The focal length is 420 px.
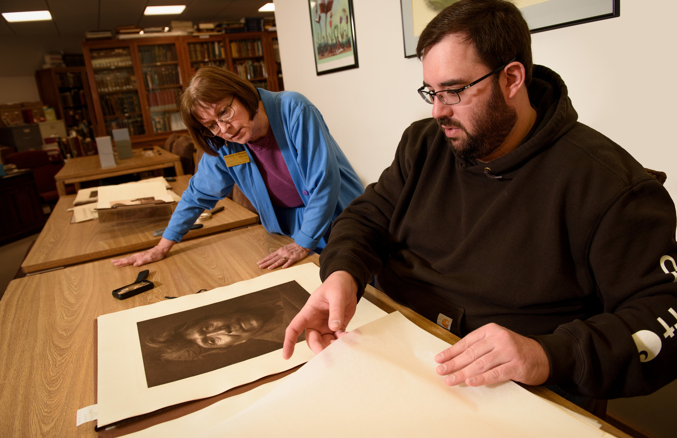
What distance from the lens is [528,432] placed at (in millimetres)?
520

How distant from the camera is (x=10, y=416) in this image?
27.3 inches

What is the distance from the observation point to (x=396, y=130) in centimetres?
238

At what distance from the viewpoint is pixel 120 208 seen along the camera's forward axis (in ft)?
5.65

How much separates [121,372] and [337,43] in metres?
2.51

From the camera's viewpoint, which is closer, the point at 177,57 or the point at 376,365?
the point at 376,365

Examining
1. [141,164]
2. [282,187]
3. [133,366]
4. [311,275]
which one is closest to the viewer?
[133,366]

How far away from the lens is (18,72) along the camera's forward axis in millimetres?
7329

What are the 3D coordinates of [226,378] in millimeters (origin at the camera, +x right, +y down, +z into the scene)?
(-198, 281, 735)

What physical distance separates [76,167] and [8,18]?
13.5 feet

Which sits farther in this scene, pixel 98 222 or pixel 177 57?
pixel 177 57

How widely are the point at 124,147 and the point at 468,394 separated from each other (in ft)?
13.1

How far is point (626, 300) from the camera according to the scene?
2.35ft

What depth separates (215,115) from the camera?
1.45 metres

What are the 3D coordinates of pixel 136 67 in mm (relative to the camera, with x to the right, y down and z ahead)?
(-3077, -2301, 6364)

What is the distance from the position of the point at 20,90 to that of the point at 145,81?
2.78 metres

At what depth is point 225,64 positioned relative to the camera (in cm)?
681

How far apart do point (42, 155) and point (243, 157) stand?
5572mm

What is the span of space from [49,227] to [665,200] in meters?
2.17

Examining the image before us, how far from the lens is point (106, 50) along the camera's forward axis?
627cm

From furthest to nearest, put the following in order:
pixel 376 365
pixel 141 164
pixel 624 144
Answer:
pixel 141 164
pixel 624 144
pixel 376 365

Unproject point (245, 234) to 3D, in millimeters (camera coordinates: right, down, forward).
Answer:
(-349, 57, 1564)

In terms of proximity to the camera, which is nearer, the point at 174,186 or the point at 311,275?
the point at 311,275
